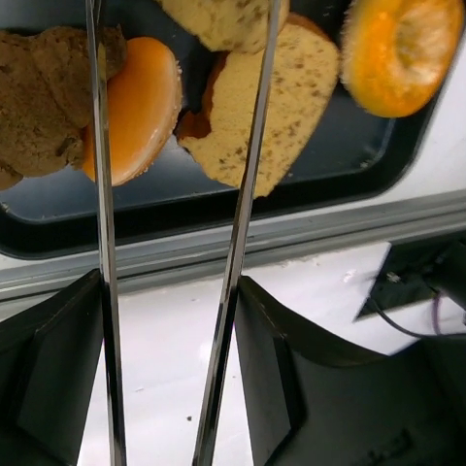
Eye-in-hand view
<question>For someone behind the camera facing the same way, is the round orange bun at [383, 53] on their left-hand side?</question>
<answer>no</answer>
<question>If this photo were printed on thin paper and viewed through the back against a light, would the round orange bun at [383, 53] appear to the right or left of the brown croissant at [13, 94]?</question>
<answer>left</answer>
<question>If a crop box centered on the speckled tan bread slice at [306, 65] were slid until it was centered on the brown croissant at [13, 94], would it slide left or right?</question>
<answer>left</answer>
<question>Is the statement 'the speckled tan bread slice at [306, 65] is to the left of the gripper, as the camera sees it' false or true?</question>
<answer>false</answer>
